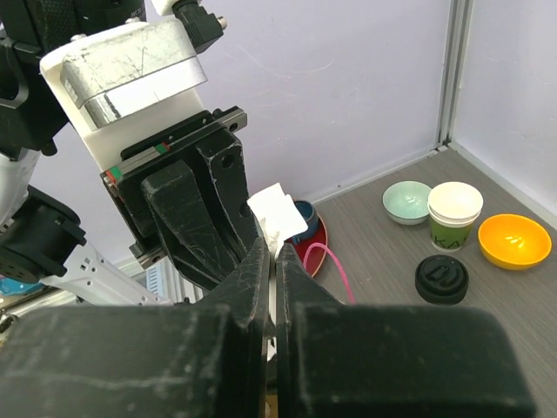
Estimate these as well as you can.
For this image, determine the depth of the orange bowl @ <513, 241>.
1) 62.6 cm 2) 39.9 cm
Answer: 1
For this image, determine the depth of pixel <135, 236>.
1) 20.5 cm 2) 10.5 cm 3) 5.4 cm 4) 39.7 cm
Answer: 1
Find the difference in distance from the camera, pixel <272, 15> versus pixel <186, 313>.
1) 36.2 cm 2) 56.8 cm
Answer: 2
Which is at a greater distance from the camera, pixel <310, 249> or pixel <117, 142>?
1) pixel <310, 249> 2) pixel <117, 142>
Answer: 1
The pale green bowl @ <406, 200> — depth?
1) 74.9 cm 2) 45.5 cm
Answer: 1
Quick one: depth of pixel <436, 28>?
1) 71.3 cm 2) 45.8 cm 3) 172.9 cm 4) 111.0 cm
Answer: 1
What is the distance between the pale green bowl @ <406, 200> and pixel <117, 142>, measured point to point?
1) 136.9 cm 2) 69.1 cm 3) 271.4 cm
Answer: 2
